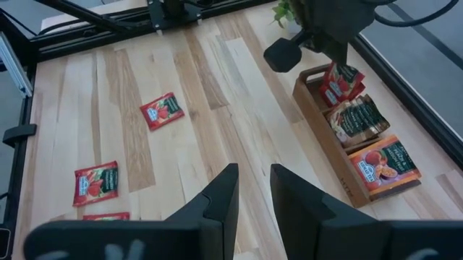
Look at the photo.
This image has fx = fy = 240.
**Would it be wrong to say the gripper is to the right of the red tea sachet near (95, 178) in the wrist camera image?**
no

**Suppose you trimmed away the left half of the picture. Would most of the red tea sachet near (95, 178) remain?**
no

